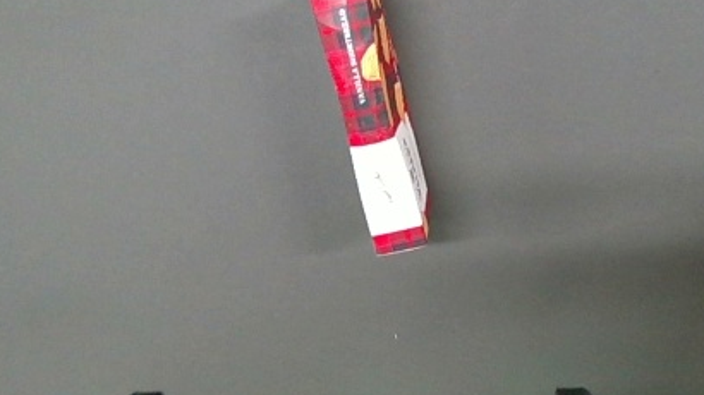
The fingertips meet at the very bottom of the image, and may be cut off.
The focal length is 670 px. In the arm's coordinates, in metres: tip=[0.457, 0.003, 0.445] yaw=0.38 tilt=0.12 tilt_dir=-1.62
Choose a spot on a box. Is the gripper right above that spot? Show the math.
Box: at (370, 112)
Spot straight below the gripper: (412, 105)
Error right in the picture ~ -0.028 m
Error up in the picture ~ 0.011 m
Picture right, in the arm's axes = (cos(yaw), sin(yaw)) = (cos(0.38), sin(0.38)) = (0.929, 0.371)
Picture up, in the arm's axes = (-sin(yaw), cos(yaw)) = (-0.371, 0.929)
Move = error right * picture right + error up * picture up = -0.028 * (0.929, 0.371) + 0.011 * (-0.371, 0.929) = (-0.030, 0.000) m
Goal = tip + move = (0.457, 0.003) + (-0.030, 0.000) = (0.427, 0.003) m
Distance to move = sqrt((-0.030)**2 + 0.000**2) = 0.030 m
Lined up (within 0.02 m)? 0.030 >= 0.02, so no
